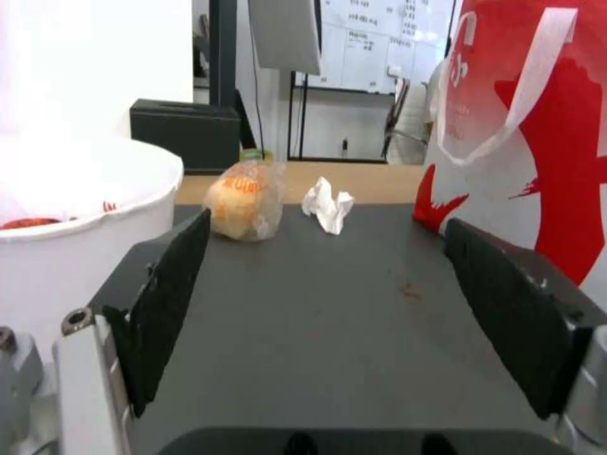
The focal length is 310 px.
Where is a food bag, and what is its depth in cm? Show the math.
Position in the image: (243, 200)
Edges: (205, 197), (283, 202)
Apparent size = sqrt((283 - 205)^2 + (202 - 197)^2) = 78 px
Physical size ≈ 10.5 cm
Depth = focal length * physical size / apparent size = 310 * 10.5 / 78 = 41.7 cm
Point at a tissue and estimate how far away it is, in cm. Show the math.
Position in the image: (318, 204)
Edges: (307, 193), (344, 217)
Apparent size = sqrt((344 - 307)^2 + (217 - 193)^2) = 44 px
Physical size ≈ 6.7 cm
Depth = focal length * physical size / apparent size = 310 * 6.7 / 44 = 47.2 cm
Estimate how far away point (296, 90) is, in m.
2.817
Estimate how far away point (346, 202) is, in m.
0.461
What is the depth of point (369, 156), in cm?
352.6
